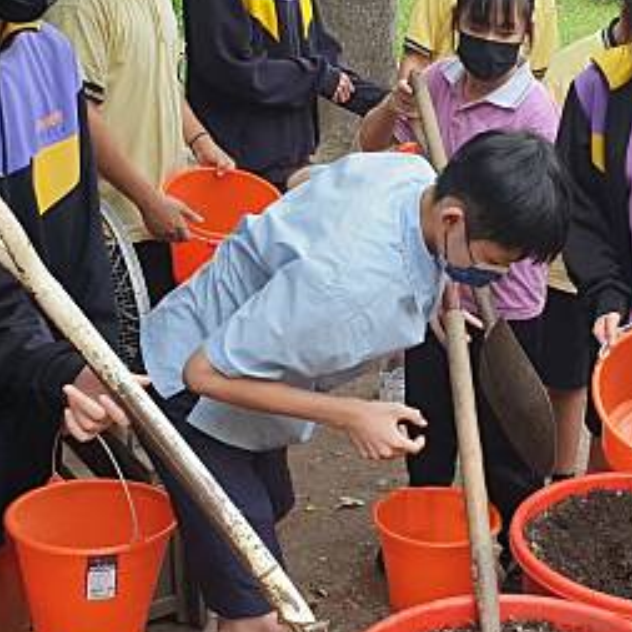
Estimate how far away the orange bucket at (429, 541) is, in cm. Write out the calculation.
Edge pixels: (412, 487), (434, 601)
True size ≈ 27.0 cm
Size in pixels = √((434 − 412)² + (601 − 487)²) = 116 px
Focal length ≈ 1360 px
Depth = focal length × true size ÷ size in pixels = 1360 × 27.0 ÷ 116 = 316.6 cm
